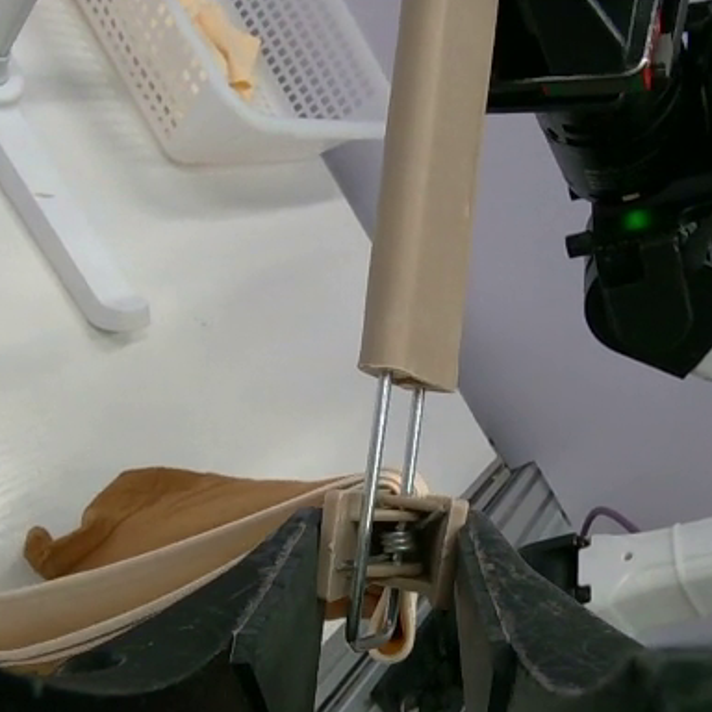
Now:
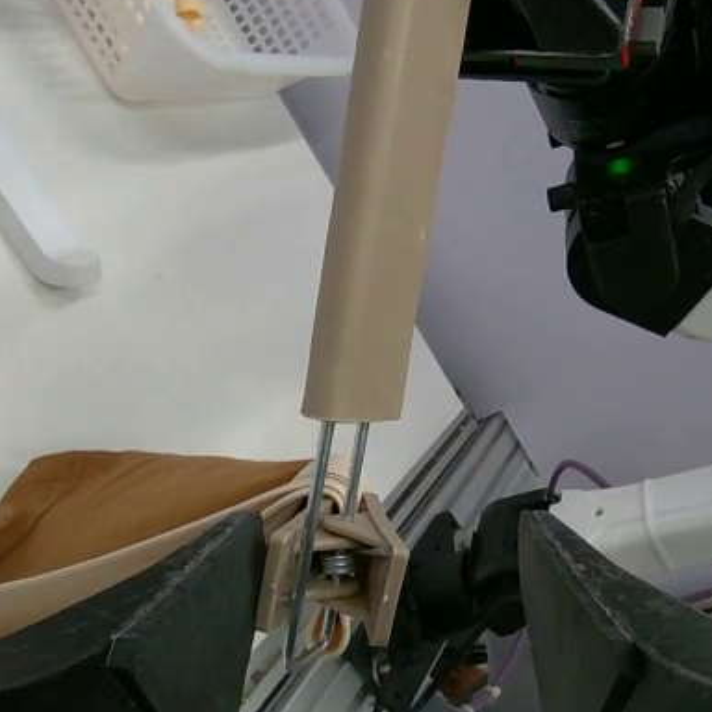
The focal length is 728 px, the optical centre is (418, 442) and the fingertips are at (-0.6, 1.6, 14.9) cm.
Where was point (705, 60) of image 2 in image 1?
out of view
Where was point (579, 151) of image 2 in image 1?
[597, 204]
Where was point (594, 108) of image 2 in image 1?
[608, 156]
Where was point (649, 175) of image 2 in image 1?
[663, 225]
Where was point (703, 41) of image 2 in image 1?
[711, 101]
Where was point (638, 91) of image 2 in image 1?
[651, 141]
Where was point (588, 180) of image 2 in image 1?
[605, 230]
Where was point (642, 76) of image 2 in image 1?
[654, 126]
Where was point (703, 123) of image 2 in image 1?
out of view
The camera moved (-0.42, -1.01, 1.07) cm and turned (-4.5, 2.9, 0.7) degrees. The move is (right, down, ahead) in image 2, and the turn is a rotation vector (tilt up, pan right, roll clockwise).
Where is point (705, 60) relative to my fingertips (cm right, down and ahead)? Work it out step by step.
Same point in image 1: out of view, so can't triangulate
Depth by eye ≈ 24.5 cm
Right of the camera ≈ 9.8 cm
Down from the camera ≈ -13.0 cm
Offset = (right, down, depth) - fingertips = (9.8, -13.0, 24.5) - (-0.6, 1.6, 14.9) = (10.4, -14.6, 9.6) cm
Would the fingertips close on that exact spot? no
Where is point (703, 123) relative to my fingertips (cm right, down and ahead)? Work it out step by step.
Same point in image 1: out of view, so can't triangulate
Depth by eye ≈ 26.1 cm
Right of the camera ≈ 10.3 cm
Down from the camera ≈ -11.6 cm
Offset = (right, down, depth) - fingertips = (10.3, -11.6, 26.1) - (-0.6, 1.6, 14.9) = (10.9, -13.2, 11.2) cm
Would the fingertips close on that exact spot? no
